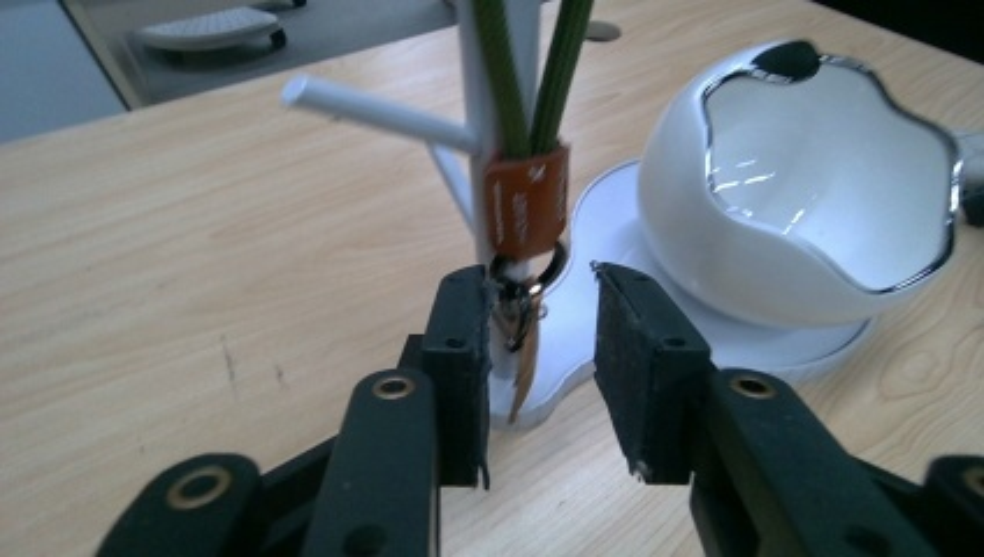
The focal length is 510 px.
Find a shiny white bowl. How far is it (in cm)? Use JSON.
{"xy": [797, 177], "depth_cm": 26.2}
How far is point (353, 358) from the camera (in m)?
0.25
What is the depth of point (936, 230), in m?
0.21
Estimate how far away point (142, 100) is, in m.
1.25
